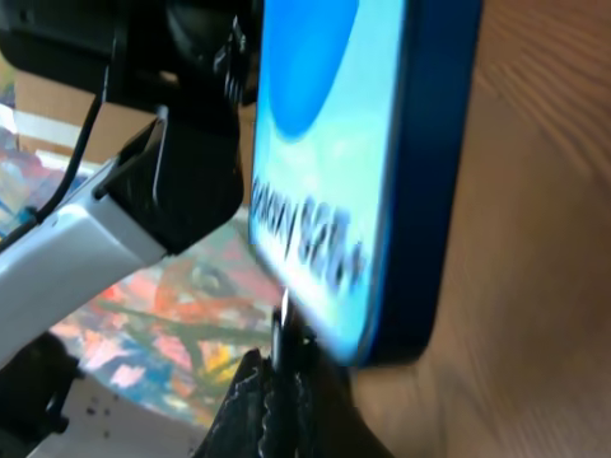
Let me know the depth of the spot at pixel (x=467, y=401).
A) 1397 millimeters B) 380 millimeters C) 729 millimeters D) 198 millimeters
B)
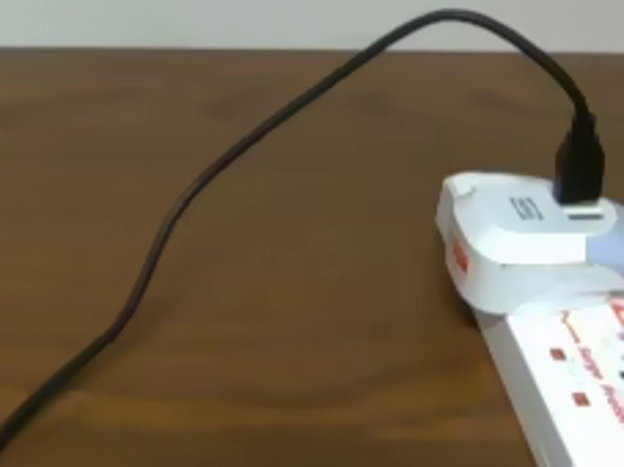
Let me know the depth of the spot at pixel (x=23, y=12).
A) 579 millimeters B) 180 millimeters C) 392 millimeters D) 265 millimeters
A)
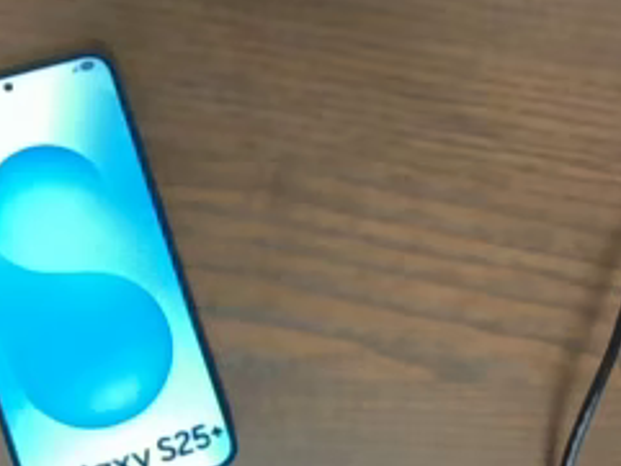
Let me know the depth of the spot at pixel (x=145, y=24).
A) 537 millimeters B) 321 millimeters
B)
